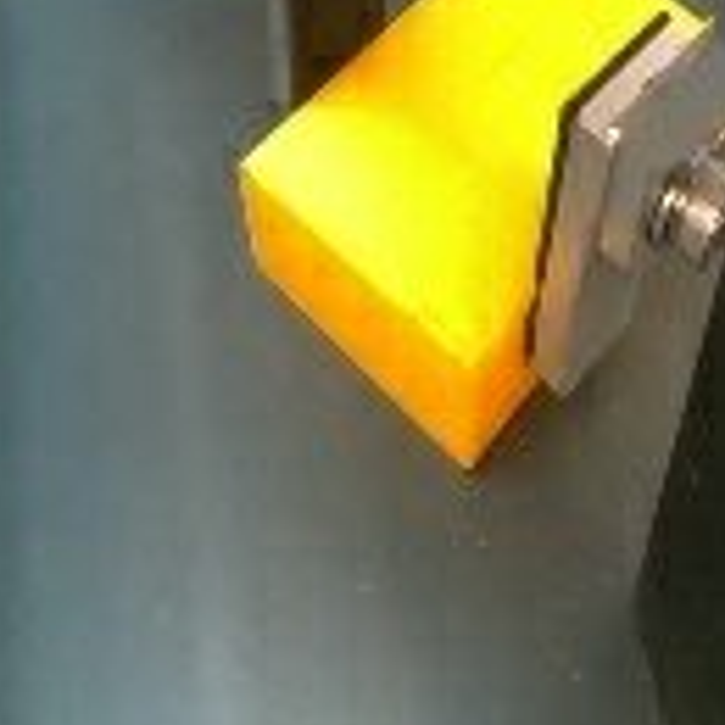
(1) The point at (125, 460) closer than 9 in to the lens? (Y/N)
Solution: Y
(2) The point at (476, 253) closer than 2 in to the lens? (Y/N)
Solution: N
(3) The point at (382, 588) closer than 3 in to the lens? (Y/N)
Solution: N
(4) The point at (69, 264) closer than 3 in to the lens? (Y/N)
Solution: N
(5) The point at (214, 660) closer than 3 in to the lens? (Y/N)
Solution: N
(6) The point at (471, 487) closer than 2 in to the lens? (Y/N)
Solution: N
